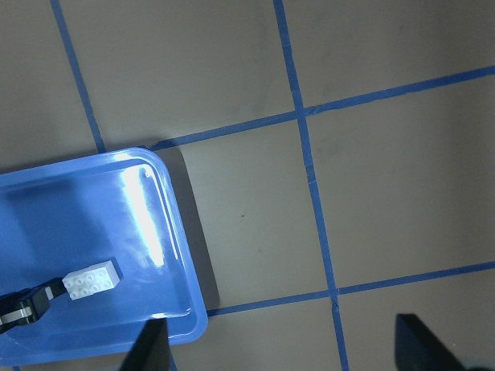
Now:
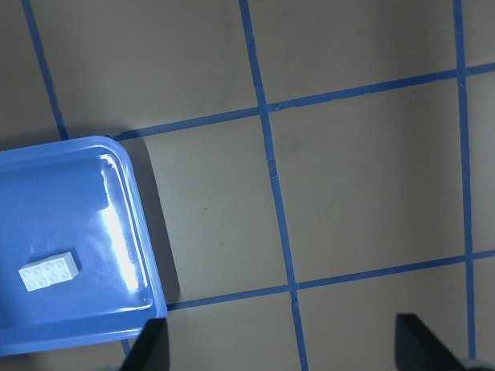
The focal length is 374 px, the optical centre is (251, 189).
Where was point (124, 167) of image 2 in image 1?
[162, 177]
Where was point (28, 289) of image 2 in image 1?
[72, 298]
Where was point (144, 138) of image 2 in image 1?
[180, 147]
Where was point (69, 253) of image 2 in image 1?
[110, 262]
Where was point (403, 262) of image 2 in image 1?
[449, 266]
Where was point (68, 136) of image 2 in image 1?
[105, 149]
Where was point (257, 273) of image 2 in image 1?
[296, 279]
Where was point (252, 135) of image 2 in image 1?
[289, 140]
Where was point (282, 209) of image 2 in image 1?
[321, 215]
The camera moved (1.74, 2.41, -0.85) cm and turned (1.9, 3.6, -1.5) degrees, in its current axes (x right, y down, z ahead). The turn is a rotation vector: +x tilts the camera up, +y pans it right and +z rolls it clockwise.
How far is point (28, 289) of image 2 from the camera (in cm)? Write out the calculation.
Same point in image 1: (72, 298)
Lens distortion: small
Corrected for the turn = (72, 298) rotated by (-1.9, -3.6, 1.5) degrees = (37, 310)
Shift in y = 310 - 289 = 21 px
Pixels from centre = 310 - 189 = 121 px
Depth = (focal length * move down - pixels from centre * move ahead) / shift = (374 * 2.41 - 121 * (-0.85)) / 21 = (901.34 - (-102.85)) / 21 = 1004.19 / 21 = 47.8 cm
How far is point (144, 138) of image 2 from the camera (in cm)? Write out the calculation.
Same point in image 1: (180, 147)
Lens distortion: small
Corrected for the turn = (180, 147) rotated by (-1.9, -3.6, 1.5) degrees = (157, 157)
Shift in y = 157 - 138 = 19 px
Pixels from centre = 157 - 189 = -32 px
Depth = (focal length * move down - pixels from centre * move ahead) / shift = (374 * 2.41 - (-32) * (-0.85)) / 19 = (901.34 - 27.2) / 19 = 874.14 / 19 = 46.0 cm
